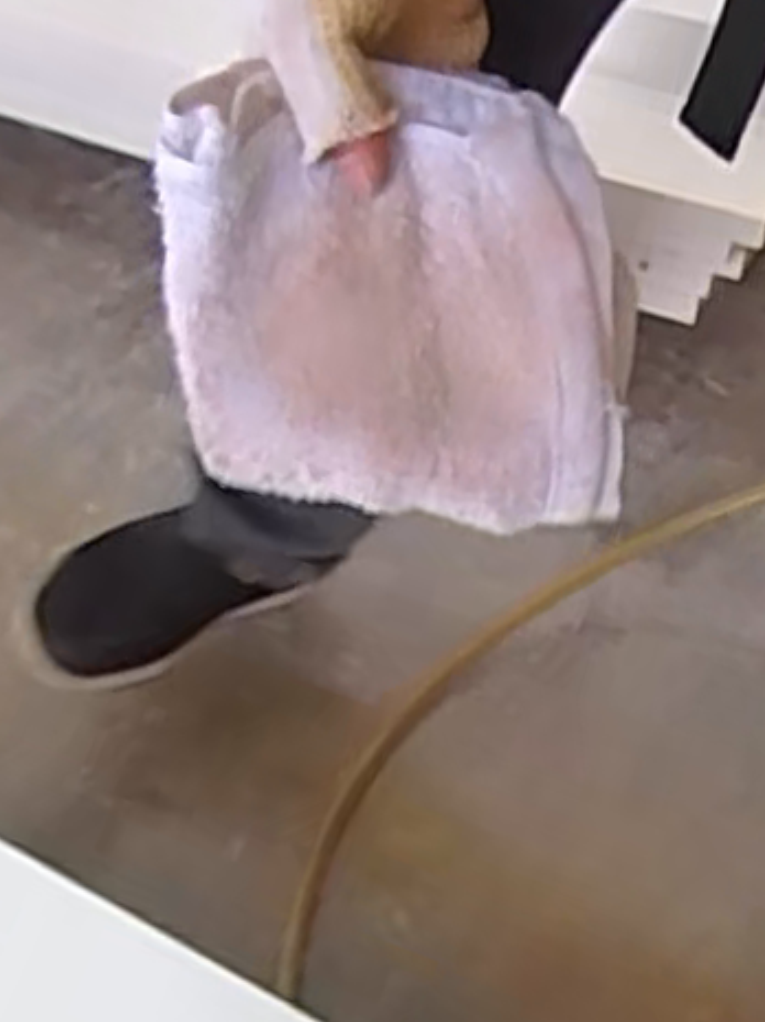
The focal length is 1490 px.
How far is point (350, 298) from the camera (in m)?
0.497
